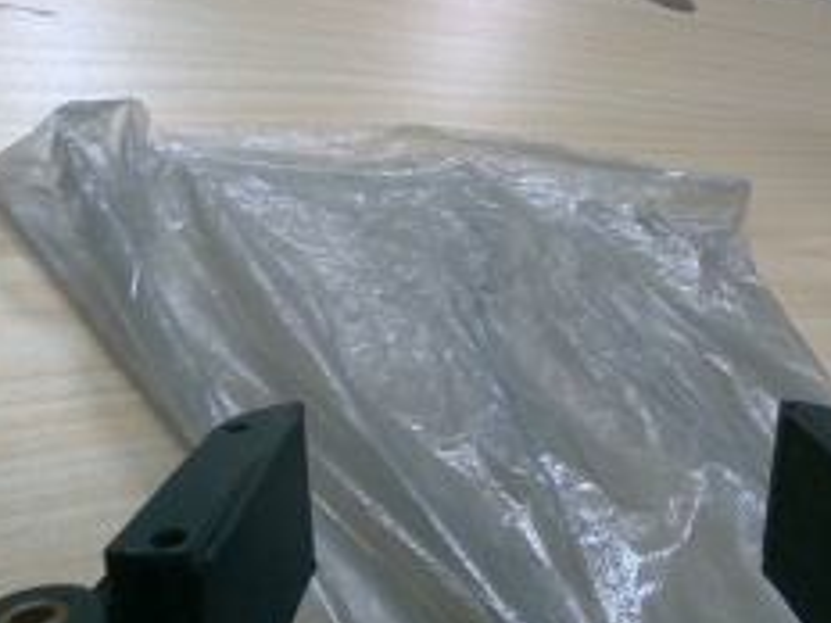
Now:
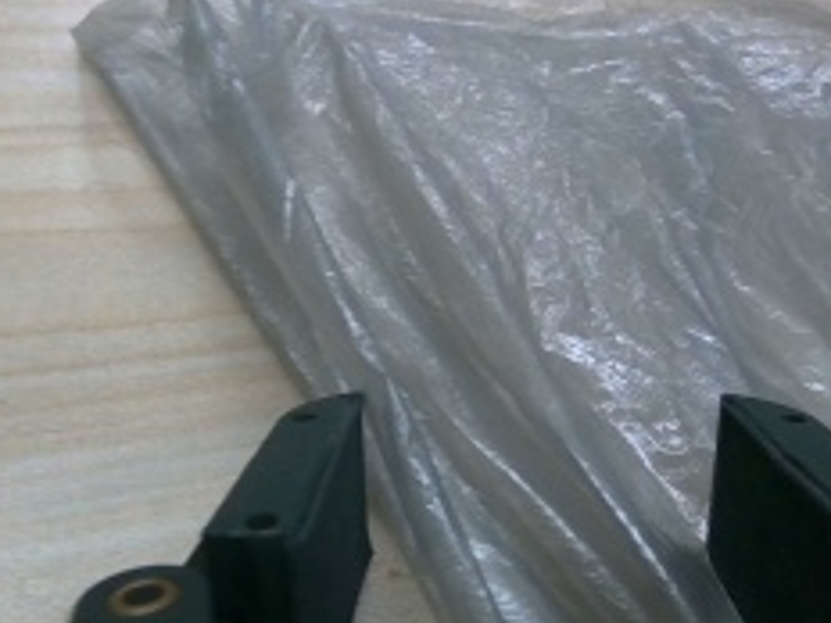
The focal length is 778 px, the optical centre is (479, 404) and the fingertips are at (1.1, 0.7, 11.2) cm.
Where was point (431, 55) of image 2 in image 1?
[268, 190]
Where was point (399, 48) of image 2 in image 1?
[243, 185]
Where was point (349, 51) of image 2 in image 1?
[201, 185]
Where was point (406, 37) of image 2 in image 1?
[249, 177]
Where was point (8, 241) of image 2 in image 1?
out of view
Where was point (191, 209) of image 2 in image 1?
[73, 298]
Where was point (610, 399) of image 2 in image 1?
[417, 424]
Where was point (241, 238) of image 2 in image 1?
[109, 314]
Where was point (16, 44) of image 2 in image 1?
out of view
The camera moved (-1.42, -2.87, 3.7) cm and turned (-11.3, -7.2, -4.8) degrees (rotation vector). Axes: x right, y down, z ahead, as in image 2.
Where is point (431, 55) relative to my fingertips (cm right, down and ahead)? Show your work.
Match in image 1: (268, 190)
Lens distortion: small
Corrected for the turn = (268, 190) rotated by (11.3, 7.2, 4.8) degrees = (384, 7)
Shift in y = 7 - 55 = -48 px
Pixels from centre = 7 - 404 = -397 px
Depth = (focal length × move down - pixels from centre × move ahead) / shift = (778 × (-2.87) - (-397) × 3.7) / (-48) = (-2232.86 - (-1468.9)) / (-48) = -763.96 / (-48) = 15.9 cm
Right of the camera = (x - centre x) × depth / focal length = (431 - 479) × 15.9 / 778 = -1.0 cm
Down from the camera = (y - centre y) × depth / focal length = (55 - 404) × 15.9 / 778 = -7.1 cm
Offset = (right, down, depth) - fingertips = (-1.0, -7.1, 15.9) - (1.1, 0.7, 11.2) = (-2.1, -7.8, 4.7) cm
If I closed now, would that point be between the fingertips? no
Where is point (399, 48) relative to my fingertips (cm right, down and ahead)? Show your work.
Match in image 1: (243, 185)
Lens distortion: small
Corrected for the turn = (243, 185) rotated by (11.3, 7.2, 4.8) degrees = (358, 0)
Shift in y = 0 - 48 = -48 px
Pixels from centre = 0 - 404 = -404 px
Depth = (focal length × move down - pixels from centre × move ahead) / shift = (778 × (-2.87) - (-404) × 3.7) / (-48) = (-2232.86 - (-1494.8)) / (-48) = -738.06 / (-48) = 15.4 cm
Right of the camera = (x - centre x) × depth / focal length = (399 - 479) × 15.4 / 778 = -1.6 cm
Down from the camera = (y - centre y) × depth / focal length = (48 - 404) × 15.4 / 778 = -7.0 cm
Offset = (right, down, depth) - fingertips = (-1.6, -7.0, 15.4) - (1.1, 0.7, 11.2) = (-2.7, -7.7, 4.2) cm
If I closed now, would that point be between the fingertips? no
